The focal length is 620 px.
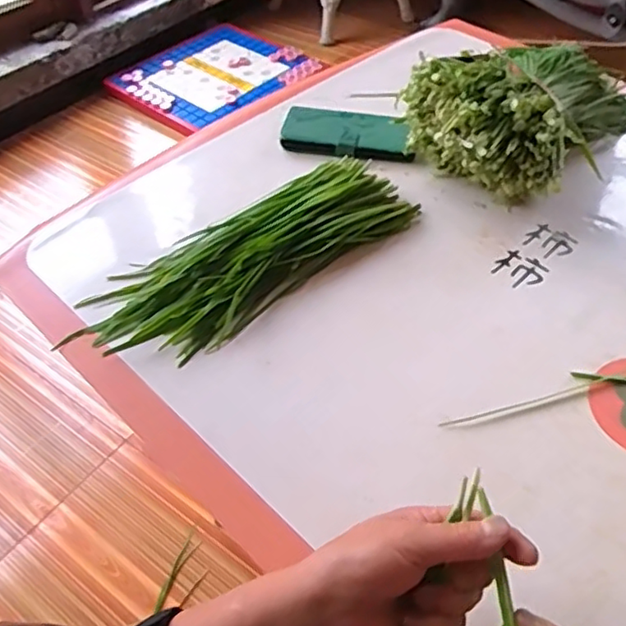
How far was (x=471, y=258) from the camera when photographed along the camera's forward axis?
24.38 inches

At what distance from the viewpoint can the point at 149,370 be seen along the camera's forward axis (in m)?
0.536

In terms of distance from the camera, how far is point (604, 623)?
0.398m

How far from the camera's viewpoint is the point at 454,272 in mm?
604

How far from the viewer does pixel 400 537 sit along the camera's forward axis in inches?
13.42

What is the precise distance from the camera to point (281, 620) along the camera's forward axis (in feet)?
1.125

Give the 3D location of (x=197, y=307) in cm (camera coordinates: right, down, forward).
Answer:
(-10.5, -0.5, 56.2)

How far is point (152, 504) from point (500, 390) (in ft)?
2.933

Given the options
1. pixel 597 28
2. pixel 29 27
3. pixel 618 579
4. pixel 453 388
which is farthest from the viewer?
pixel 597 28

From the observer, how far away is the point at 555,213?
66.5cm

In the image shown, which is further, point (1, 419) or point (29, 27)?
point (29, 27)

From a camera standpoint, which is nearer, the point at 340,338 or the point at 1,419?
the point at 340,338

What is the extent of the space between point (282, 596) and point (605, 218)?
52.3 centimetres

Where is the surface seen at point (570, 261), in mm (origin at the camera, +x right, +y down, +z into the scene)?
(259, -52, 622)

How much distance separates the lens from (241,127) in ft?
2.535

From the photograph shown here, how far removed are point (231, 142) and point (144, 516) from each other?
0.776 metres

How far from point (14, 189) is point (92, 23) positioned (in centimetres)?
63.8

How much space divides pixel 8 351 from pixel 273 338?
110.9 centimetres

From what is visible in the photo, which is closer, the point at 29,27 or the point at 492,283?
the point at 492,283

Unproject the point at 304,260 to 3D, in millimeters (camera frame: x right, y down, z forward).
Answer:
(-8, -51, 600)

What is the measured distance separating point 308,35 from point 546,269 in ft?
6.925

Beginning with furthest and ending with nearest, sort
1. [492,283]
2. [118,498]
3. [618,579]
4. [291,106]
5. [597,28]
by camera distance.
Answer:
[597,28] > [118,498] > [291,106] > [492,283] > [618,579]

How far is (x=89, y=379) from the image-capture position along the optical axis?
131.1 centimetres
